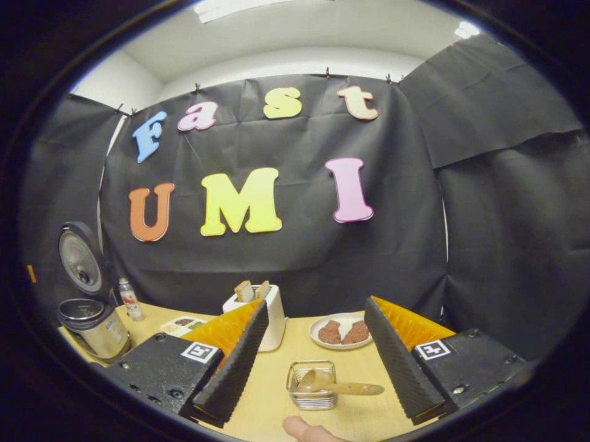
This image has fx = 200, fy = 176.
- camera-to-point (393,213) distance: 784 millimeters
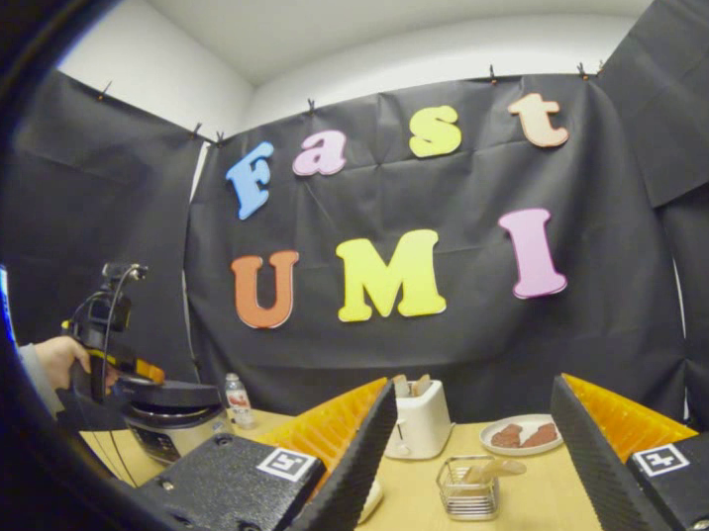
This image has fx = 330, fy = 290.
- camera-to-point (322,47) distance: 1889 millimeters
